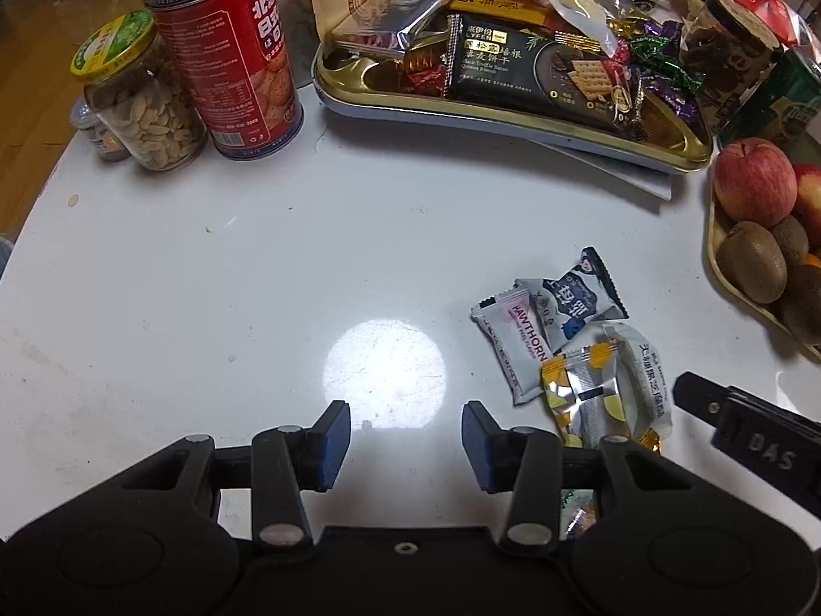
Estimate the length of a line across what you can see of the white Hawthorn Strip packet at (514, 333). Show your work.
Actual size ~ 6.2 cm
Edge pixels: (495, 295), (542, 390)
Size in pixels = sqrt((542 - 495)**2 + (390 - 295)**2) = 106 px
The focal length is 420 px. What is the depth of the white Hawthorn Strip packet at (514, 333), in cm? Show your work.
Distance from the camera = focal length * actual size / size in pixels = 420 * 6.2 / 106 = 24.6 cm
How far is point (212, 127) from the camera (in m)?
0.254
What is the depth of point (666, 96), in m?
0.238
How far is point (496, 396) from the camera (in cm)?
23.8
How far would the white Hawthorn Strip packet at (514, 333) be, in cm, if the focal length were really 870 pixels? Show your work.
Distance from the camera = focal length * actual size / size in pixels = 870 * 6.2 / 106 = 50.9 cm
